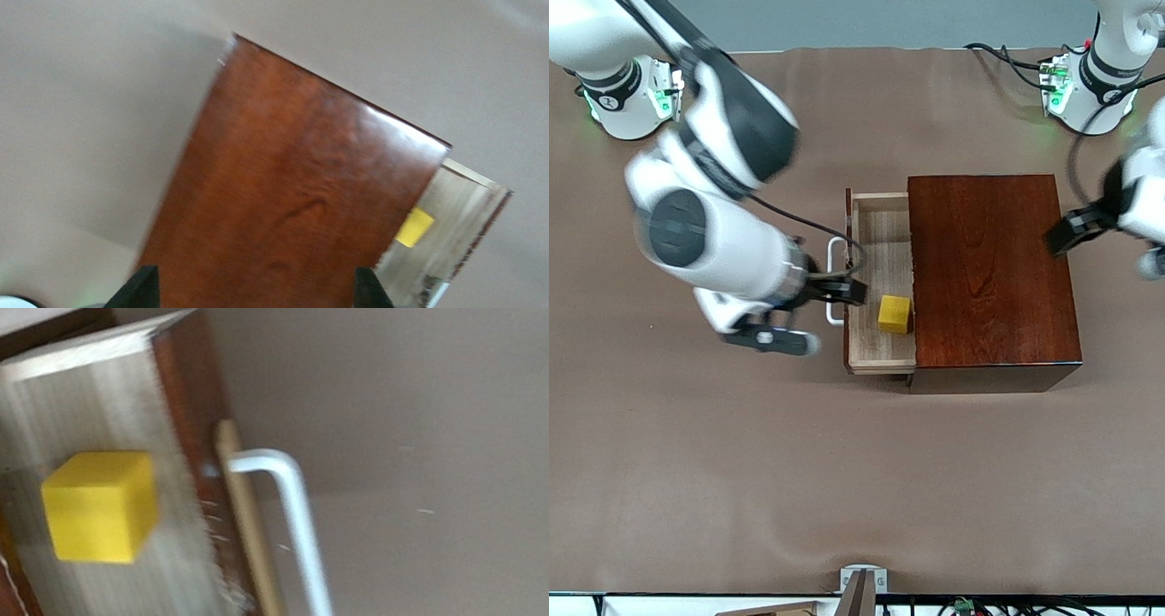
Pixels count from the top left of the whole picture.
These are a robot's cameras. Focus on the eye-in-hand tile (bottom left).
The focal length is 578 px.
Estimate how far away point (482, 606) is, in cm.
46.6
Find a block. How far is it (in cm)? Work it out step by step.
Pixel: (99, 506)
Edges: (44, 508), (158, 508)
Size in the image = 158 − 44 = 114 px
True size ≈ 6.4 cm
Distance = focal length × true size / size in the image = 578 × 6.4 / 114 = 32.4 cm
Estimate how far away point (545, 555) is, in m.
0.44
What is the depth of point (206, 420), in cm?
29.3
